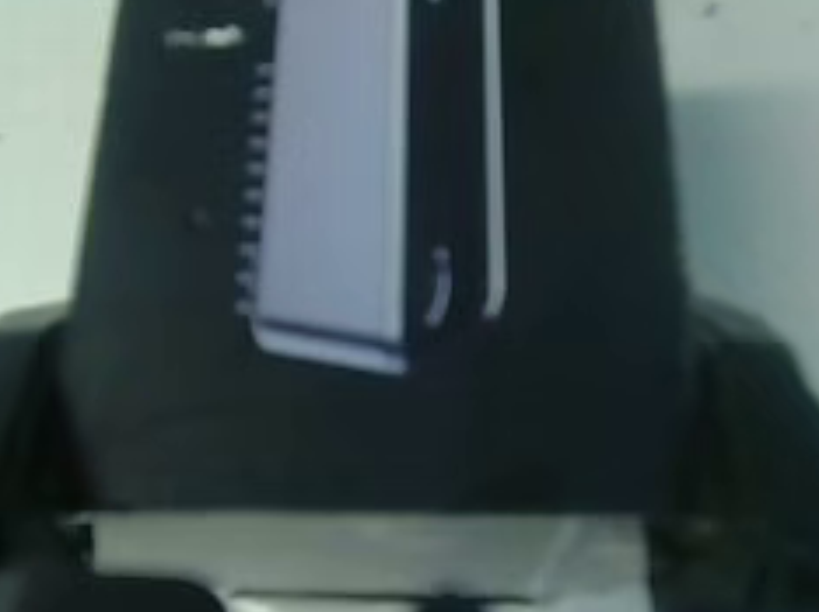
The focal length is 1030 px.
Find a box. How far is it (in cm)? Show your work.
Pixel: (379, 250)
Edge pixels: (108, 72), (658, 76)
Apparent size = sqrt((658 - 108)^2 + (76 - 72)^2) = 550 px
Real size ≈ 5.6 cm
Distance from the camera = focal length * real size / apparent size = 1030 * 5.6 / 550 = 10.5 cm
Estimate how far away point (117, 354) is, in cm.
9.6
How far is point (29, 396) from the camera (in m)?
0.09
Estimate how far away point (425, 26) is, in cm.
10.7
